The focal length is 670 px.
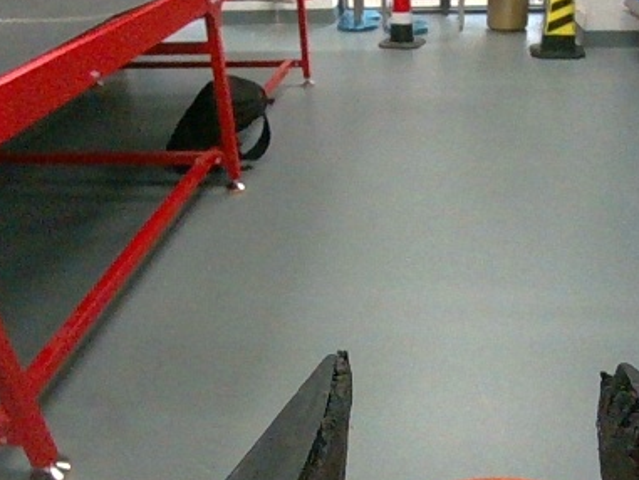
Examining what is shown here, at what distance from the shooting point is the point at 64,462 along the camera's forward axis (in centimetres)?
147.4

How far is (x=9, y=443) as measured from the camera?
1413 mm

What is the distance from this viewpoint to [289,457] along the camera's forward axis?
0.265 ft

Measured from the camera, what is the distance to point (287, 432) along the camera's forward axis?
3.22 inches

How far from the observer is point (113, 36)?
165.2 cm

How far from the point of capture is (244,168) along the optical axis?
9.317 ft

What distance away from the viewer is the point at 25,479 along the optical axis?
1473 mm
